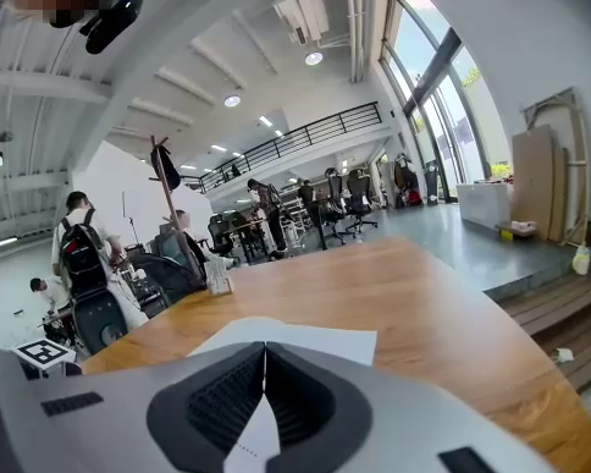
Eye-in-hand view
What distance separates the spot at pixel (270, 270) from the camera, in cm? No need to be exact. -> The spot at pixel (270, 270) has a depth from the camera of 85 cm.
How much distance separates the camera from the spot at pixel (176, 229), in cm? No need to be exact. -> Looking through the camera, the spot at pixel (176, 229) is about 93 cm away.
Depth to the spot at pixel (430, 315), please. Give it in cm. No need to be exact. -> Looking through the camera, the spot at pixel (430, 315) is about 27 cm away.
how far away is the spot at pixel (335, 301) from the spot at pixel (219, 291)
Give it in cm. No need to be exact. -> From the spot at pixel (219, 291) to the spot at pixel (335, 301) it is 47 cm.
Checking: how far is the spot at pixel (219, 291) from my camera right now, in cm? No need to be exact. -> From where the picture was taken, the spot at pixel (219, 291) is about 67 cm away.
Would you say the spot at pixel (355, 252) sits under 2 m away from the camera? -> yes
